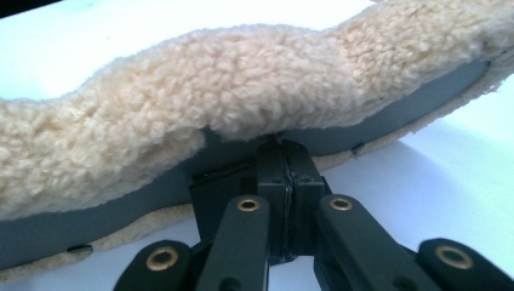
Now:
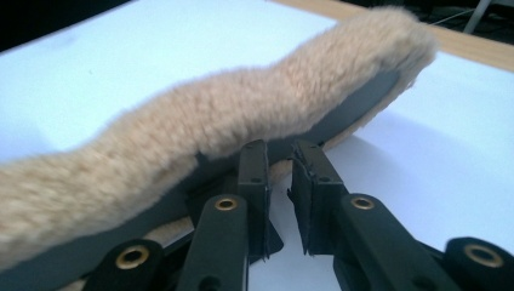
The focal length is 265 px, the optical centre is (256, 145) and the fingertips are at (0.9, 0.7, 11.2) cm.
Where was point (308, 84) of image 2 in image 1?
[373, 59]
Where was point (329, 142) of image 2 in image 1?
[369, 145]
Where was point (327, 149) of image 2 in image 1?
[364, 153]
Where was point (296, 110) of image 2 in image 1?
[351, 93]
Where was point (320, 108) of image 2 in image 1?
[383, 96]
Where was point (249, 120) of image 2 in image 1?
[286, 94]
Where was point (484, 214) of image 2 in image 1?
out of view
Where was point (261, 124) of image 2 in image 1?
[301, 102]
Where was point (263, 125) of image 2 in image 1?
[304, 105]
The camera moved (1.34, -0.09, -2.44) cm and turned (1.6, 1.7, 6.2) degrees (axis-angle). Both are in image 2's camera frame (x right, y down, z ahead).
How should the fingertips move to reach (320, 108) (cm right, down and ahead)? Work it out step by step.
In image 1: (383, 96)
Lens distortion: small
Without the rotation = (383, 96) rotated by (-1.6, -1.7, -6.2) degrees = (367, 91)
Parallax in x = 367 - 320 = 47 px
Pixels from centre = 367 - 256 = 111 px
Depth = (focal length * move right - pixels from centre * move ahead) / parallax = (265 * 1.34 - 111 * (-2.44)) / 47 = (355.1 - (-270.84)) / 47 = 625.94 / 47 = 13.3 cm
Right of the camera = (x - centre x) * depth / focal length = (320 - 256) * 13.3 / 265 = 3.2 cm
Down from the camera = (y - centre y) * depth / focal length = (108 - 145) * 13.3 / 265 = -1.9 cm
Offset = (right, down, depth) - fingertips = (3.2, -1.9, 13.3) - (0.9, 0.7, 11.2) = (2.3, -2.6, 2.1) cm
Between the fingers? no
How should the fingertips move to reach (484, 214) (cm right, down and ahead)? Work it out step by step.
In image 1: out of view, so can't triangulate
Depth ~ 18.6 cm
Right of the camera ~ 16.2 cm
Down from the camera ~ 4.9 cm
Offset = (right, down, depth) - fingertips = (16.2, 4.9, 18.6) - (0.9, 0.7, 11.2) = (15.3, 4.2, 7.4) cm
Between the fingers? no
